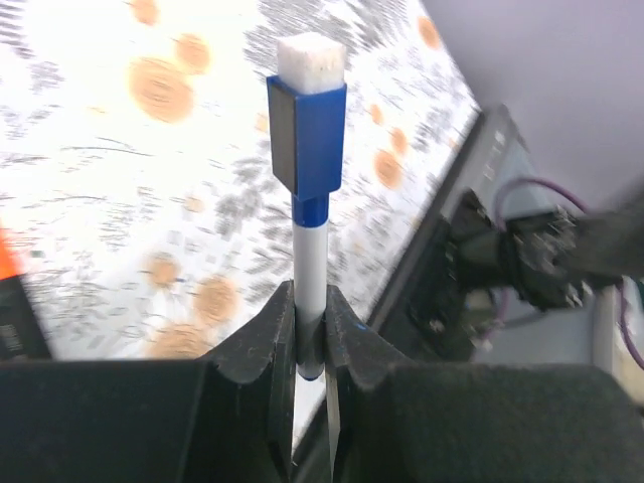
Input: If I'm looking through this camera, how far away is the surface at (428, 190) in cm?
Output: 43.0 centimetres
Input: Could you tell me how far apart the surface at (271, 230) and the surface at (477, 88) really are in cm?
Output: 44.3 centimetres
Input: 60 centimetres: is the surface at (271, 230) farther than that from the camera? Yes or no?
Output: No
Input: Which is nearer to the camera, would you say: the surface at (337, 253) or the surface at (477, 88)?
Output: The surface at (337, 253)
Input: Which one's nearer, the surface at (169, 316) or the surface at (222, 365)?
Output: The surface at (222, 365)
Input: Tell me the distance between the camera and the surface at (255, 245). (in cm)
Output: 28.2 centimetres
